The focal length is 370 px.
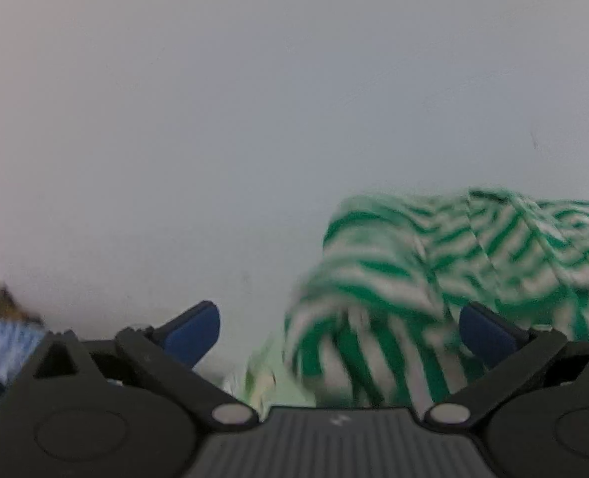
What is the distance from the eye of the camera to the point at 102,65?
0.35m

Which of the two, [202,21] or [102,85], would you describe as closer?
[202,21]

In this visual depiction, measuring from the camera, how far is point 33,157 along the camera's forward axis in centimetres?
43.8

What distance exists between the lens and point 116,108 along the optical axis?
0.38 meters

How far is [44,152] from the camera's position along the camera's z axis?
42.9 cm

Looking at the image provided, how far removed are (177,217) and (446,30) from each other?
1.165 feet

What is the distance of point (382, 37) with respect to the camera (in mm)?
292

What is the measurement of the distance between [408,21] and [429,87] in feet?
0.21

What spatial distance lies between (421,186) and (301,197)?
12.4cm

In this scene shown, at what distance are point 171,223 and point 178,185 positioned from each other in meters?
0.06

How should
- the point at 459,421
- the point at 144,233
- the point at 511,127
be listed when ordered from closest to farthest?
1. the point at 459,421
2. the point at 511,127
3. the point at 144,233

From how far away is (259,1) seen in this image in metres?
0.29

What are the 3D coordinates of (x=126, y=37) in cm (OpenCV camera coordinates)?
(-18.8, -21.1, 33.1)

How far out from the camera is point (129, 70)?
35.1 cm

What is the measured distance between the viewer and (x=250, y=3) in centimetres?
29.6

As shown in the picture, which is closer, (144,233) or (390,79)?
(390,79)

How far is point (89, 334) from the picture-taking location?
53.6cm

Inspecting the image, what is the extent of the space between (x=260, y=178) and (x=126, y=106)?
0.581 feet

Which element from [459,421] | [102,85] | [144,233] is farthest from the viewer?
[144,233]

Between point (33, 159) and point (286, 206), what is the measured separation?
1.276 feet

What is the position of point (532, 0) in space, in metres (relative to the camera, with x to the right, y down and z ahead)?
(0.212, -0.219, 0.238)

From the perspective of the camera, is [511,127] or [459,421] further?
[511,127]

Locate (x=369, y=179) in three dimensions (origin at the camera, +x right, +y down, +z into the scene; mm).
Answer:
(75, -59, 364)
